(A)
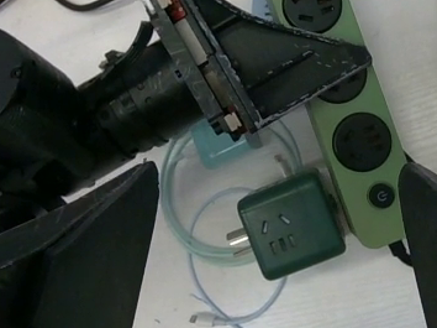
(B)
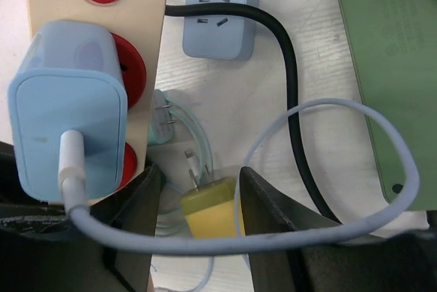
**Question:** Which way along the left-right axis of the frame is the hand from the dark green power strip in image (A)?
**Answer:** Left

